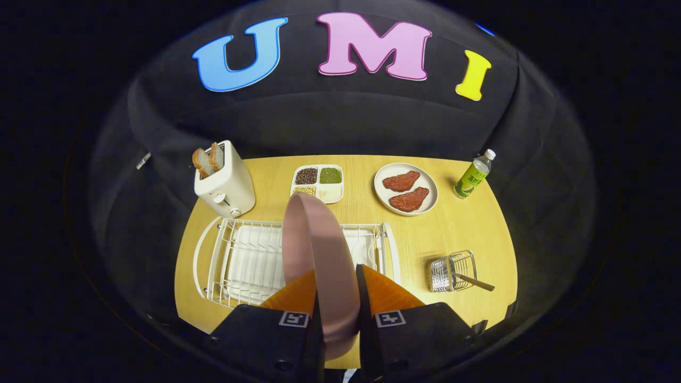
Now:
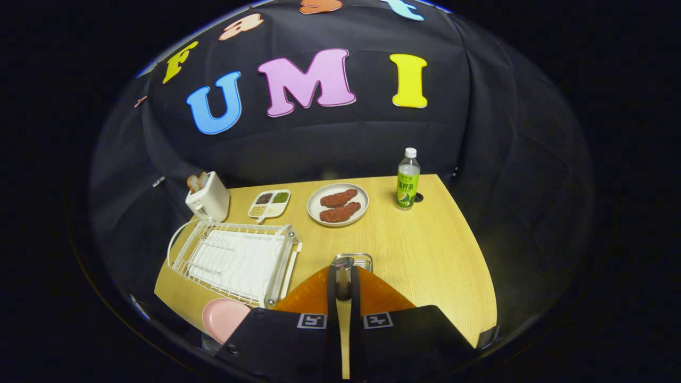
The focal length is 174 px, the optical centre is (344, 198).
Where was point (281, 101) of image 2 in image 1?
[341, 59]
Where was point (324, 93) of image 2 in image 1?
[396, 63]
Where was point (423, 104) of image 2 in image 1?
[478, 98]
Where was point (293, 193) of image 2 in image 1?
[345, 171]
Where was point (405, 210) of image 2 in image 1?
[462, 198]
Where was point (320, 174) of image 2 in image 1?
[368, 146]
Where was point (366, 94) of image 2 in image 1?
[436, 76]
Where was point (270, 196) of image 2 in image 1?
[314, 172]
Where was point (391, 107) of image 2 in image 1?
[451, 93]
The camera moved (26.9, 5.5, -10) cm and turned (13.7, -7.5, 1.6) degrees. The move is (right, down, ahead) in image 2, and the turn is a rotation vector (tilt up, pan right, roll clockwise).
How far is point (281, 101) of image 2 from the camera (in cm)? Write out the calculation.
Same point in image 1: (341, 59)
Lens distortion: too large to triangulate
Estimated depth ≈ 52.9 cm
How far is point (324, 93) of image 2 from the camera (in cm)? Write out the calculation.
Same point in image 1: (396, 63)
Lens distortion: too large to triangulate
Estimated depth ≈ 52.3 cm
